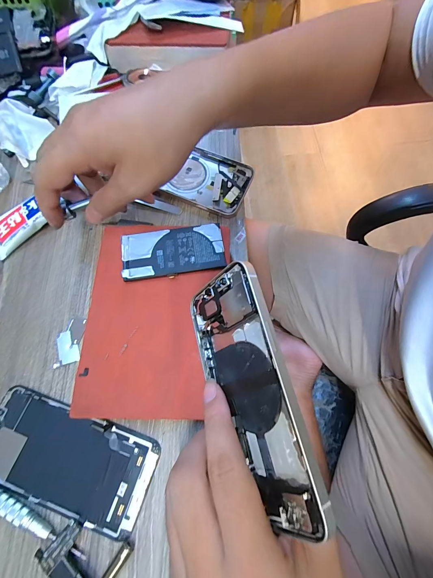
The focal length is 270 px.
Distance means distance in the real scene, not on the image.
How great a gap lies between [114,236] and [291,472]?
0.221 metres

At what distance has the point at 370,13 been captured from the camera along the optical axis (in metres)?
0.256

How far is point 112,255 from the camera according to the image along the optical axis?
238 millimetres

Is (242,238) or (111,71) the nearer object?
(242,238)

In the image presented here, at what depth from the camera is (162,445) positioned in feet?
0.717

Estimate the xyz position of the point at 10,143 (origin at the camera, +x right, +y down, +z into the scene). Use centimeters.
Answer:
(-23.8, -16.8, 31.3)

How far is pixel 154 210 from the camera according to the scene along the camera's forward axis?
0.979 ft

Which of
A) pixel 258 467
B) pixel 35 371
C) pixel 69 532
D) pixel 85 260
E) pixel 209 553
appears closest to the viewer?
pixel 209 553

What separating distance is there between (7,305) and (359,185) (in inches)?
50.10

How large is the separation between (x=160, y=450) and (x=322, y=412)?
0.359 m

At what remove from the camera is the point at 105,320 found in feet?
0.699

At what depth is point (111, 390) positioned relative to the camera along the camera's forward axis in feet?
0.648

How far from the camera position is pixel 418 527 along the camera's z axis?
0.982ft

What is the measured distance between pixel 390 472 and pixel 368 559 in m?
0.093

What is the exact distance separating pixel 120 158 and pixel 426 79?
277 mm

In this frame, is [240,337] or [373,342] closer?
[240,337]

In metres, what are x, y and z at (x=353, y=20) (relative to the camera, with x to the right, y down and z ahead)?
(0.129, -0.253, 0.255)

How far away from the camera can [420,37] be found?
0.230 m

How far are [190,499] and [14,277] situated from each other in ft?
0.863

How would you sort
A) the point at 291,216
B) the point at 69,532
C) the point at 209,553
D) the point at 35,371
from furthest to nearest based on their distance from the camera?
the point at 291,216 → the point at 35,371 → the point at 69,532 → the point at 209,553

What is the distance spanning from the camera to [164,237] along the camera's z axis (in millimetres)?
238

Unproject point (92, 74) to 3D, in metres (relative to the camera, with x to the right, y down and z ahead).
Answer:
(-0.168, -0.290, 0.367)
